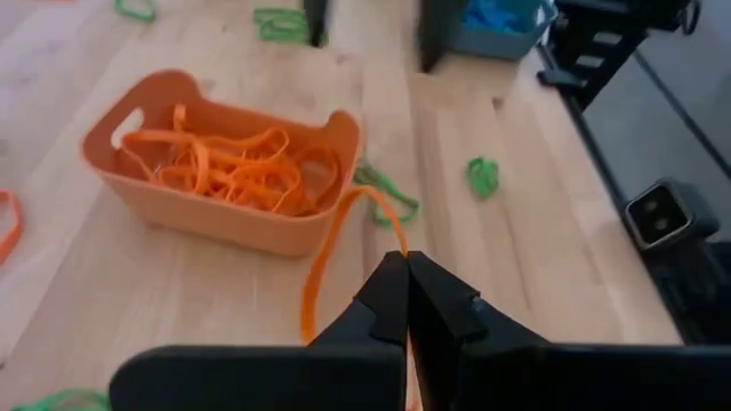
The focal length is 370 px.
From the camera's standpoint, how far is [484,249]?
0.925 feet

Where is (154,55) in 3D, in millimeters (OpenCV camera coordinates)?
(-205, -148, 352)

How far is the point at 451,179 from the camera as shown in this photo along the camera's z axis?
1.047 feet

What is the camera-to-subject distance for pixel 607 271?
28.9 centimetres

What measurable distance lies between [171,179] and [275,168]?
6.9 centimetres

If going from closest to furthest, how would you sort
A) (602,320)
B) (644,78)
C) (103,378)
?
(103,378), (602,320), (644,78)

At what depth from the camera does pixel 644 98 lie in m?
2.10

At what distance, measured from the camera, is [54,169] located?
26.1cm

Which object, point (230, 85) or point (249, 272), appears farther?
point (230, 85)

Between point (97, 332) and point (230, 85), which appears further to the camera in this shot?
point (230, 85)

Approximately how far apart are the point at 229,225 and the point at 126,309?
3.01 inches

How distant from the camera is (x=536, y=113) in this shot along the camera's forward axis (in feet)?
1.31

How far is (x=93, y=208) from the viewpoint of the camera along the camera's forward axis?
0.814 feet

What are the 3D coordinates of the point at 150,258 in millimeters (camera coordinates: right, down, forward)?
(-139, 32, 234)

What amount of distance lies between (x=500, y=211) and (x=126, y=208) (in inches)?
11.09

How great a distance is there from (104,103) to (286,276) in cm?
22.2

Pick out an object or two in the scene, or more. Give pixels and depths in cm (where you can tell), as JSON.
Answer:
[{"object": "orange basket", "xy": [217, 171], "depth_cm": 24.9}, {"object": "orange rubber band", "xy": [330, 246]}]

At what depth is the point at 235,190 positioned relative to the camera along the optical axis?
244mm
